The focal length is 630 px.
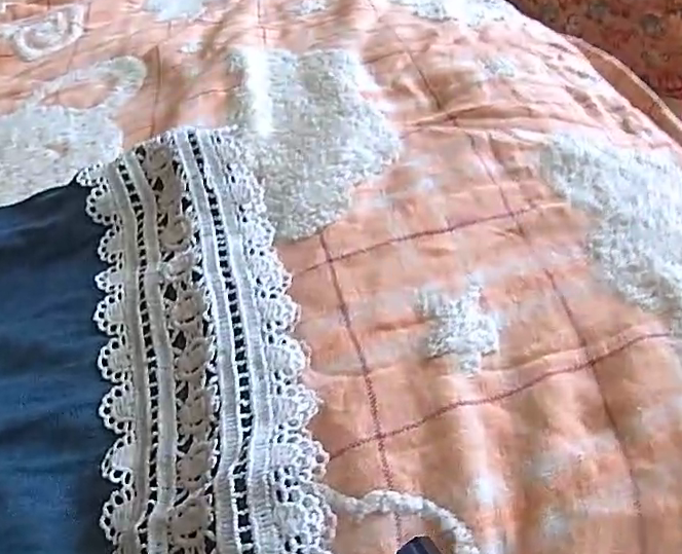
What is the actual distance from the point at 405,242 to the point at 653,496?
0.129 metres

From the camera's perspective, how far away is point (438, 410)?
7.53 inches

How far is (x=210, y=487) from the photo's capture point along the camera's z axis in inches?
5.94

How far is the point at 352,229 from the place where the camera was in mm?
251

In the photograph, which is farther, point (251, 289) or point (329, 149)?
point (329, 149)

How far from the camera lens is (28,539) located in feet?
0.527

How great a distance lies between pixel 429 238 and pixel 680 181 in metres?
0.134

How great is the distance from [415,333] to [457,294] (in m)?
0.024

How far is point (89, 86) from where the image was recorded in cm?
40.3

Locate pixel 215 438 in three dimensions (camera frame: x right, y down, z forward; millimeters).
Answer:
(-34, 44, 165)

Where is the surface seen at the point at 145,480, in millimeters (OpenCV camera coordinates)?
(-55, 59, 169)

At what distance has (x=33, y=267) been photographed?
23.6cm

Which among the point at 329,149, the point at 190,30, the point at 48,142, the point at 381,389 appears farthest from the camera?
the point at 190,30

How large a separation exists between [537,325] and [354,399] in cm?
7.0

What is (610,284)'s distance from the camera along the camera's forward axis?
0.222 meters

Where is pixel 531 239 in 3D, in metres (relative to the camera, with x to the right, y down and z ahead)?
(0.076, -0.016, 0.242)

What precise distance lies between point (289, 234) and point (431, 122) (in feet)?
0.339

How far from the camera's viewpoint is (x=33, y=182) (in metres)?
0.303

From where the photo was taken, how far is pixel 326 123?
12.04 inches

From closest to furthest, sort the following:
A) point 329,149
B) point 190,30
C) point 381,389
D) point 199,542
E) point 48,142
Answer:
1. point 199,542
2. point 381,389
3. point 329,149
4. point 48,142
5. point 190,30

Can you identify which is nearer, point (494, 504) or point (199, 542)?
point (199, 542)

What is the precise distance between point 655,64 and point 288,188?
1234mm
